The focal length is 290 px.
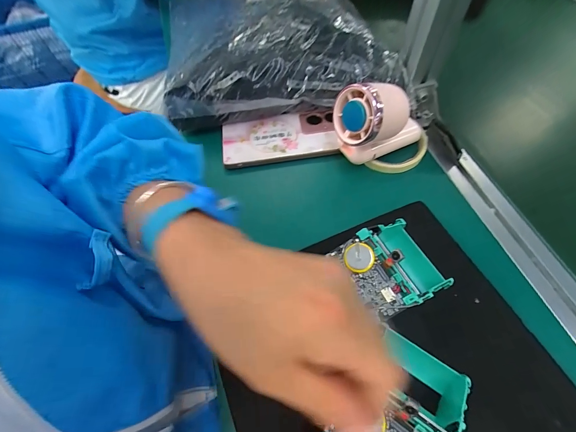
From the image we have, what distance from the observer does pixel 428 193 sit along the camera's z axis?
1.171ft

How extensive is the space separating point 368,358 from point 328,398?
0.03m

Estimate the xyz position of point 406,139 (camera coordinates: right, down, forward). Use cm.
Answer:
(14.3, -9.2, 34.8)

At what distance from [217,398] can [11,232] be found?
256 mm

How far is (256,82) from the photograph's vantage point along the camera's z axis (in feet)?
1.12

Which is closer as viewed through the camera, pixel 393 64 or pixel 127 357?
pixel 127 357

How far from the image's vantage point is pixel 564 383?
0.711ft

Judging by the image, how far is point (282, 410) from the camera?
0.715 feet

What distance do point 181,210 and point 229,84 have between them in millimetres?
223

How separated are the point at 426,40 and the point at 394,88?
88 mm

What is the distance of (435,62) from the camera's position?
35.1 cm

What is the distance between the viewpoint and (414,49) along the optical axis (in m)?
0.34

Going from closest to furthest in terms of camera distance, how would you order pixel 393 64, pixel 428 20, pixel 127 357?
1. pixel 127 357
2. pixel 428 20
3. pixel 393 64

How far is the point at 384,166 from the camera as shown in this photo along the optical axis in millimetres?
343

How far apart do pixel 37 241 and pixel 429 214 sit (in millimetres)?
327

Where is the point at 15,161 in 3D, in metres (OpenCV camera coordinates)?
(-0.167, -0.034, 0.177)

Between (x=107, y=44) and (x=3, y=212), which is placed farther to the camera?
(x=107, y=44)

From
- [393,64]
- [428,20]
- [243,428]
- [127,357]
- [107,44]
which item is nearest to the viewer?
[127,357]

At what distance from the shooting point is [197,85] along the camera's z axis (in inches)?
13.29

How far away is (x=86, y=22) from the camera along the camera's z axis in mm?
609

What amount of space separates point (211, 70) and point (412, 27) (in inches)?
9.29

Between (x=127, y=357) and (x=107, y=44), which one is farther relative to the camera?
(x=107, y=44)

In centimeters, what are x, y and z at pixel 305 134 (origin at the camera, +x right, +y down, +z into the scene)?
(2.3, -10.4, 36.7)
